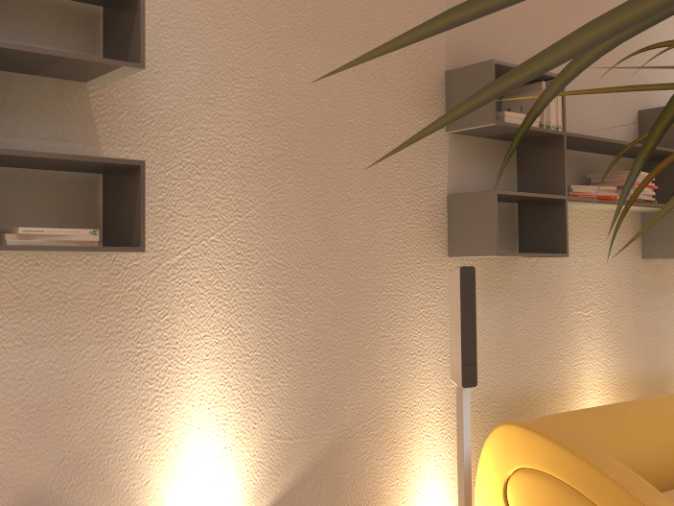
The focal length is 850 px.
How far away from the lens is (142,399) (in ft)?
8.75

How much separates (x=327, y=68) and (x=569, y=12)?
5.38 feet

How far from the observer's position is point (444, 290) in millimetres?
3600

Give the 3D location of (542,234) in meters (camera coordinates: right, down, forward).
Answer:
(0.90, -0.08, 3.83)

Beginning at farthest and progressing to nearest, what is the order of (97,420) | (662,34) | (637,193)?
(662,34), (97,420), (637,193)

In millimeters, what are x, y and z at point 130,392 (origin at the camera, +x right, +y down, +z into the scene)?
(-647, 437, 2641)

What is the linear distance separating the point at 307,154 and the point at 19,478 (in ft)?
4.87

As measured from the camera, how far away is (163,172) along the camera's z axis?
2.73 m

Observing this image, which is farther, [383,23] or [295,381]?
[383,23]

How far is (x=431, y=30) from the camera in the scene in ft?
2.40

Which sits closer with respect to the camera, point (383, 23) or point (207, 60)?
point (207, 60)

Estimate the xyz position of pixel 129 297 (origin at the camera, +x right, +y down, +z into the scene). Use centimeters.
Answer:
(-65, 14, 265)

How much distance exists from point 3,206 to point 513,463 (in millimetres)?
2130

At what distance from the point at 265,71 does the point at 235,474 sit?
55.5 inches

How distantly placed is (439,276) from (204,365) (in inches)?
46.7

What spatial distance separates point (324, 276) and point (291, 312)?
202 millimetres

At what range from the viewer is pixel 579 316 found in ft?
13.9

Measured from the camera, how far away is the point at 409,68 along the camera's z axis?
11.5 feet

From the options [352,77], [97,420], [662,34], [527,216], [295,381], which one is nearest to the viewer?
[97,420]

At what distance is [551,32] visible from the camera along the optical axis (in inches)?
163

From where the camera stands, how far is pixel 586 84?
432cm

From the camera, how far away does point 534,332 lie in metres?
3.99

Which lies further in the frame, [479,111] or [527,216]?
[527,216]
